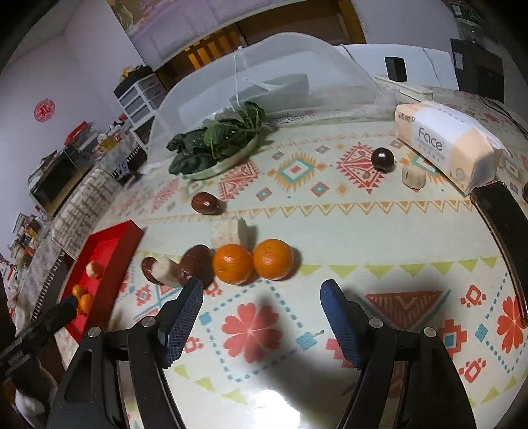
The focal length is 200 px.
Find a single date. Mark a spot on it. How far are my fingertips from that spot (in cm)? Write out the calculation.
Where the fingertips would meet: pixel (262, 283), depth ≈ 12.9 cm
Single date: pixel (205, 204), depth ≈ 25.4 cm
Ahead = object depth - fingertip depth = 25.4 - 12.9 = 12.5 cm
Right of the fingertips ≈ -7.3 cm
Down from the fingertips ≈ -6.8 cm
Distance = √(ahead² + right² + down²) = √(12.5² + (-7.3)² + (-6.8)²) = 16.0 cm
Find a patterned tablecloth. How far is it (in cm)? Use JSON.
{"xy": [346, 231], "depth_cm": 17.7}
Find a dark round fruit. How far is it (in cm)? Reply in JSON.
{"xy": [381, 159], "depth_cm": 19.0}
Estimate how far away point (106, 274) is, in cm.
23.8
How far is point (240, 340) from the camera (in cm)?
15.0
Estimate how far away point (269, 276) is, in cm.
16.3
